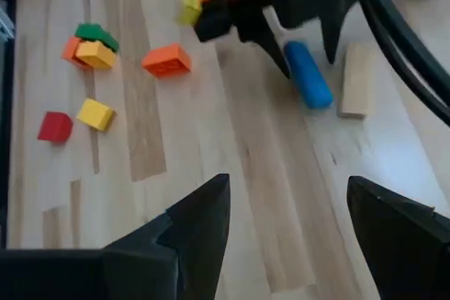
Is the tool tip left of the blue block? Yes.
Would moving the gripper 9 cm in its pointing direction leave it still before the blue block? Yes.
